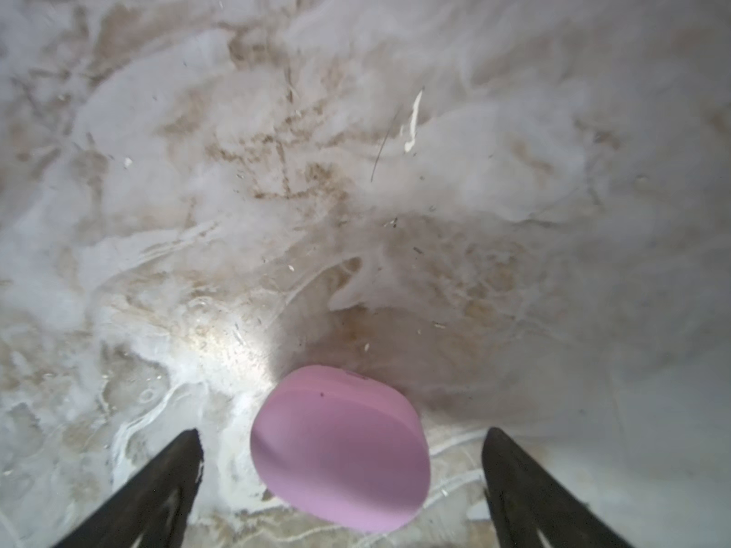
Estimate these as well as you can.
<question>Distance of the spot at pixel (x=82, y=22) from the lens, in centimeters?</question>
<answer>It's roughly 10.8 cm from the lens.</answer>
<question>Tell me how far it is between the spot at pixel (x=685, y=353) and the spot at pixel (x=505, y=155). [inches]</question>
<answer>About 3.4 in apart.</answer>
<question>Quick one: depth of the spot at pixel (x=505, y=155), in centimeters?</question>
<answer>10.6 cm from the camera.</answer>
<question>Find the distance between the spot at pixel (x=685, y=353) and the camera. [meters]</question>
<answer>The camera is 0.111 m from the spot at pixel (x=685, y=353).</answer>
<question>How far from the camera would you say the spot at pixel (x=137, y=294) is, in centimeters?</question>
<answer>The camera is 12.1 cm from the spot at pixel (x=137, y=294).</answer>
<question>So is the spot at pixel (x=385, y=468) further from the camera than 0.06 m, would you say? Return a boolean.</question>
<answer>true</answer>
